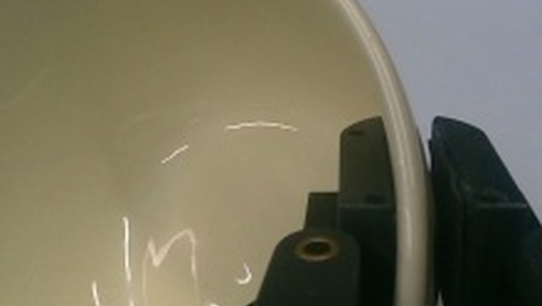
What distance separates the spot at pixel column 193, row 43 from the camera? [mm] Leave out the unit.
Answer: 169
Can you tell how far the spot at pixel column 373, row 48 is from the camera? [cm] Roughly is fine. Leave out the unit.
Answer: 9
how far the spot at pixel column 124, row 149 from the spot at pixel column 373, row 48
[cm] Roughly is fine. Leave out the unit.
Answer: 11
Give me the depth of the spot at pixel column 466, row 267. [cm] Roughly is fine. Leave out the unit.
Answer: 7
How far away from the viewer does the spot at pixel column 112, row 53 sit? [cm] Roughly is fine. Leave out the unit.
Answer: 17
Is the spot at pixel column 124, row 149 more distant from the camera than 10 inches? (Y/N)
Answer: N
